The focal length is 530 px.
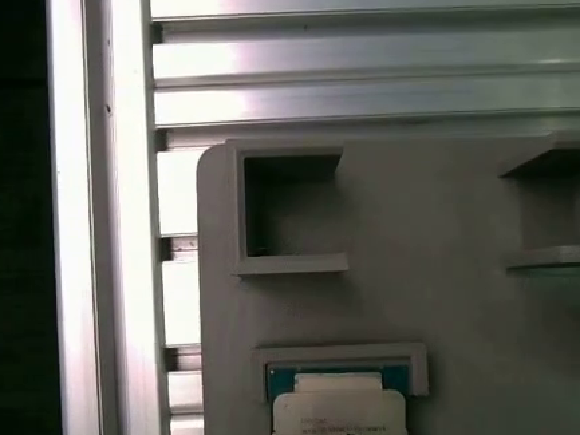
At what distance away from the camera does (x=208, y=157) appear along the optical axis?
0.192 meters

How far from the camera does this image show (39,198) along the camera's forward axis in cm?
103.8

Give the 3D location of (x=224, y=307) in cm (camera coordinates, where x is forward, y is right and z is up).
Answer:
(18.5, -2.3, -3.1)

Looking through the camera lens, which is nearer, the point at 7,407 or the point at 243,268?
the point at 243,268

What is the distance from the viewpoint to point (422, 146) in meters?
0.192

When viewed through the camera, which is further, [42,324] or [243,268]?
[42,324]

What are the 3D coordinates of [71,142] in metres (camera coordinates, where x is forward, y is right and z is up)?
(0.196, -0.079, 0.027)

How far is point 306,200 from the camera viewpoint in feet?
0.622

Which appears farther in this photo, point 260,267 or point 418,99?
point 418,99

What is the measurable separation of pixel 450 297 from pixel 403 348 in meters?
0.028

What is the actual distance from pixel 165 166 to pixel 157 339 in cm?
6.3

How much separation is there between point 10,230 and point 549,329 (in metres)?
1.058

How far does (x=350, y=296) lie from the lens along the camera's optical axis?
0.607ft

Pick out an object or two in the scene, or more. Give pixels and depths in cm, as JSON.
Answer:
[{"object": "tray", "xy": [477, 339], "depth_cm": 18.3}, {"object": "cpu", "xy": [336, 410], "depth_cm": 16.5}]

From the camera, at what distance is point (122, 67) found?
20.1 centimetres

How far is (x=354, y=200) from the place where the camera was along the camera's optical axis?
0.189 meters

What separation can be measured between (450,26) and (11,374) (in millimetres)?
1058

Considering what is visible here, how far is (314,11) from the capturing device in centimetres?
20.4
